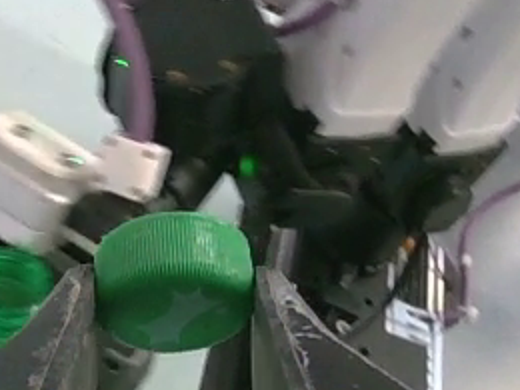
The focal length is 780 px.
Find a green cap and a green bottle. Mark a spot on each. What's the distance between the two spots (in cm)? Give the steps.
Green cap: at (175, 273), depth ≈ 13.1 cm
Green bottle: at (3, 289), depth ≈ 25.6 cm
Difference in the image plane ≈ 6.1 cm
Depth difference = 25.6 - 13.1 = 12.5 cm
Straight-line distance = sqrt(difference in the image plane^2 + depth difference^2) = sqrt(6.1^2 + 12.5^2) = 13.9 cm
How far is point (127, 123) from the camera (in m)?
0.312
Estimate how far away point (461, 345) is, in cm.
55.1
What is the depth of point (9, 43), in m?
0.561
